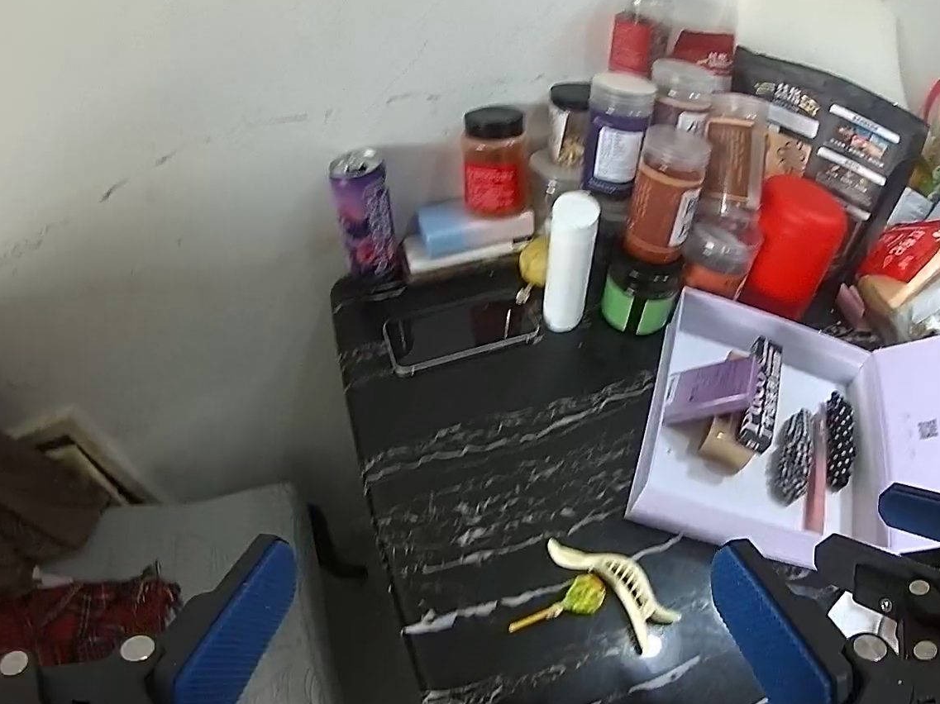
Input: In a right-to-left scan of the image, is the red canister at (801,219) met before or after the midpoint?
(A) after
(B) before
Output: (B) before
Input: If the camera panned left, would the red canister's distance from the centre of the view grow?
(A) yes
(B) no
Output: (A) yes
